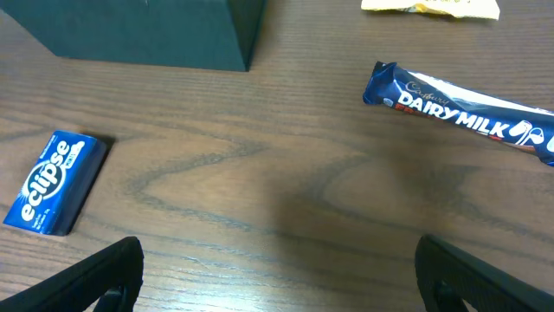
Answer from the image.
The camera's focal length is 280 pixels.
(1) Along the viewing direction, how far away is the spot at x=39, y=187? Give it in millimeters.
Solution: 204 mm
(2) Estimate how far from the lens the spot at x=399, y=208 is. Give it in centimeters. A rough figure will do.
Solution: 20 cm
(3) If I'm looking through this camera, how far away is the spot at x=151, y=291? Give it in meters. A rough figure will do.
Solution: 0.19 m
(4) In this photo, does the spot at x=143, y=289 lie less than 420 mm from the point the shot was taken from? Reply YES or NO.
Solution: YES
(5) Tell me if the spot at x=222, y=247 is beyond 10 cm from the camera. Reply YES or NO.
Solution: YES
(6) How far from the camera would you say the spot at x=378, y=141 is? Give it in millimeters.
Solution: 219 mm
